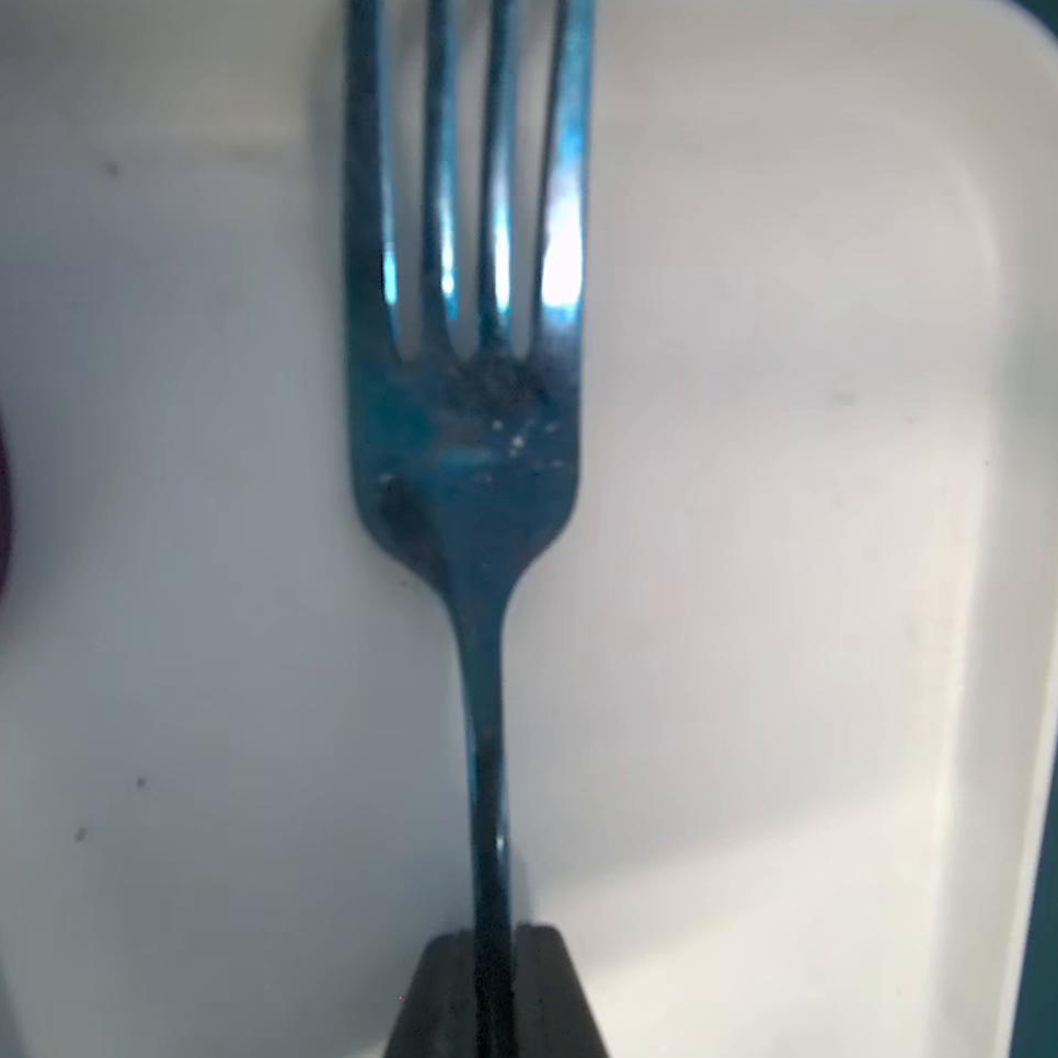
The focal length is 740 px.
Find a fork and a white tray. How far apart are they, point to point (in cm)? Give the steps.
Fork: at (461, 424), depth ≈ 7.5 cm
White tray: at (184, 793), depth ≈ 8.1 cm
Gap in the image plane ≈ 4.8 cm
Depth gap = 8.1 - 7.5 = 0.6 cm
Straight-line distance = √(gap in the image plane² + depth gap²) = √(4.8² + 0.6²) = 4.8 cm
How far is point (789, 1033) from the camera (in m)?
0.130
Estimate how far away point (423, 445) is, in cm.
7.4
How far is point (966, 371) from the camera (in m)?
0.103
